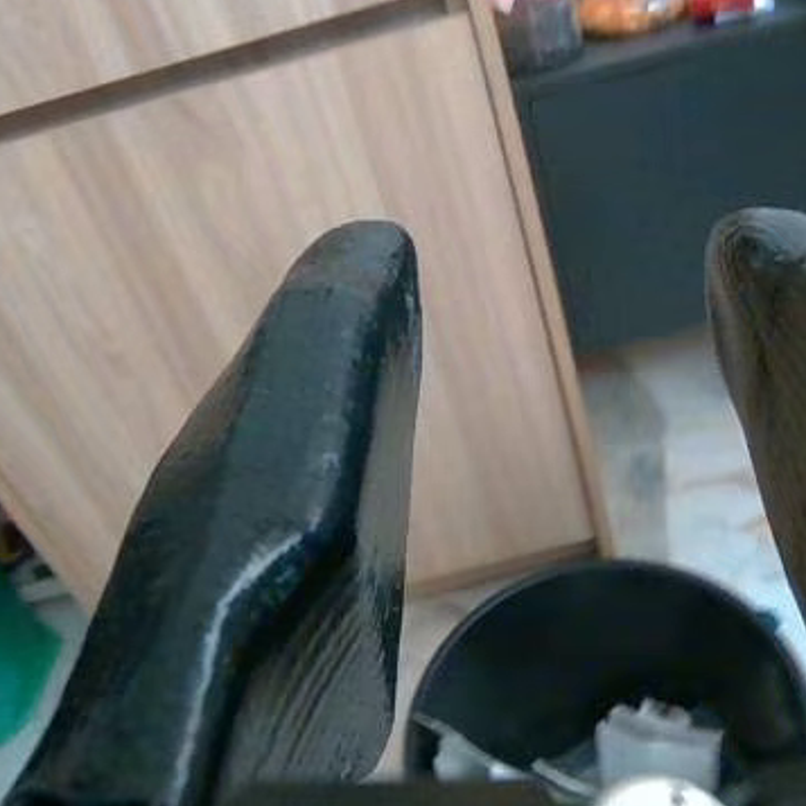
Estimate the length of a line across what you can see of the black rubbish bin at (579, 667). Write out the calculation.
Actual size ≈ 27.3 cm
Opposite edges: (426, 670), (796, 665)
Size in the image = √((796 − 426)² + (670 − 665)²) = 370 px
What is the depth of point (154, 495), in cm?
6.4
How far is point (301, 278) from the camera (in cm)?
7.7
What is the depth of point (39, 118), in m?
0.697
